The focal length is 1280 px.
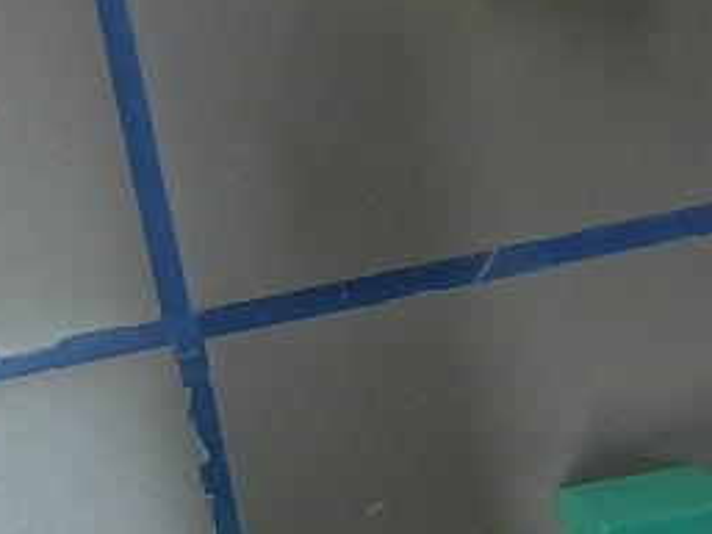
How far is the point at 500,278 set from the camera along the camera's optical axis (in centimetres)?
43.7

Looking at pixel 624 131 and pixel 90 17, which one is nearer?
pixel 90 17

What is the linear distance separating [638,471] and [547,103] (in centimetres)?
12.8

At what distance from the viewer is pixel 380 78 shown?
1.400 ft

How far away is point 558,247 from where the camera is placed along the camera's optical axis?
43.9 cm

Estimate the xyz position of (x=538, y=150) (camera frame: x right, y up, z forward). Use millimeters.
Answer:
(59, 38, 436)

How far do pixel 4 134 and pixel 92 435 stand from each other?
0.104m

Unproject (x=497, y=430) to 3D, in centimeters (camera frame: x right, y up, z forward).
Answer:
(4.7, -5.6, 44.0)

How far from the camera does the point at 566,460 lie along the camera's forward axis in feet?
1.459

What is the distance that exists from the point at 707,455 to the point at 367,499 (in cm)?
11.7

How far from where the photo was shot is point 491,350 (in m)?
0.438

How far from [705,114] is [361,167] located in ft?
0.374

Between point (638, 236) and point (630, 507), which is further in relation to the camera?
point (638, 236)

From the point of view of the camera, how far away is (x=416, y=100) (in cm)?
42.9

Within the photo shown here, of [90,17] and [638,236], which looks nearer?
[90,17]

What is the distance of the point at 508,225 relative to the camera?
1.431 feet

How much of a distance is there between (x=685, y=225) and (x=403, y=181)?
0.095 meters

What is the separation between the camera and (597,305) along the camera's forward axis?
1.450ft

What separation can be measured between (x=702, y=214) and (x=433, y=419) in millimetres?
112

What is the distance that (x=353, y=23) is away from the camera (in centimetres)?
42.4

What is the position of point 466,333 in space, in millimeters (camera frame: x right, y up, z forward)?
(37, -22, 437)
